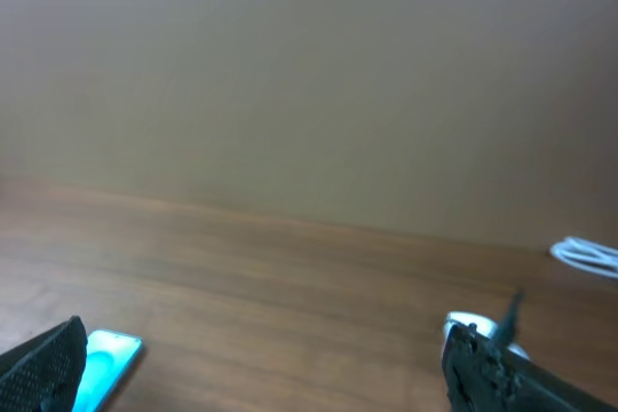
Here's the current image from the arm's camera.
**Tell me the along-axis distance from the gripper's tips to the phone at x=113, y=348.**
9.4 in

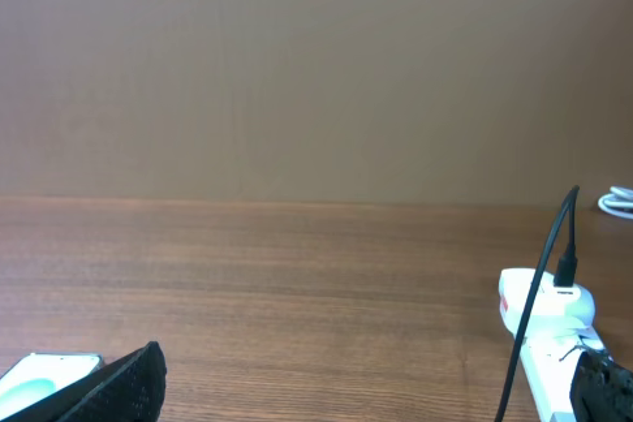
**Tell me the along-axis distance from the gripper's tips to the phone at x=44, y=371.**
6.8 in

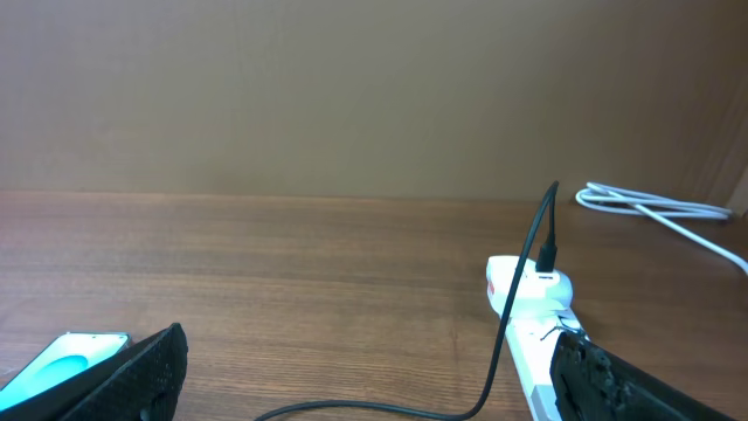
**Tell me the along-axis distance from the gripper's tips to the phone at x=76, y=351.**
6.7 in

